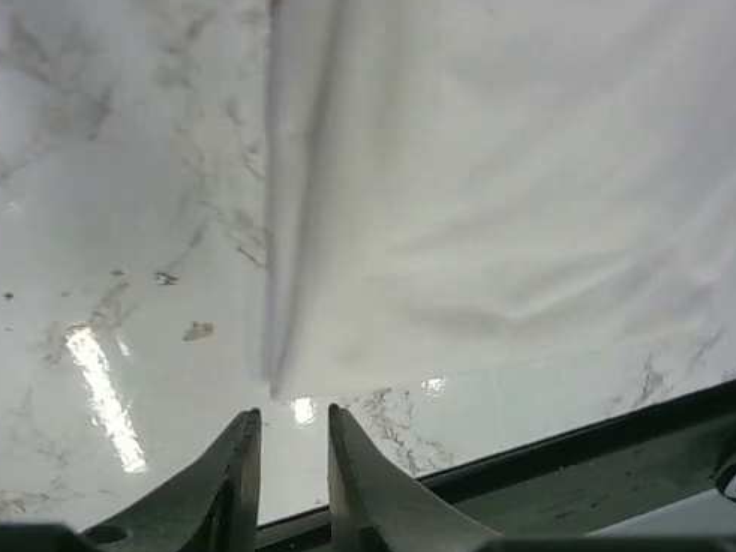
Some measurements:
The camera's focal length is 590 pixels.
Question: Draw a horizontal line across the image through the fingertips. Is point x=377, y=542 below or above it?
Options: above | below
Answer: below

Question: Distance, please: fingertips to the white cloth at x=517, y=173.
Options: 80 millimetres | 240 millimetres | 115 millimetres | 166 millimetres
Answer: 115 millimetres

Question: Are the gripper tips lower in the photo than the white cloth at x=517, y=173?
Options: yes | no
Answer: yes

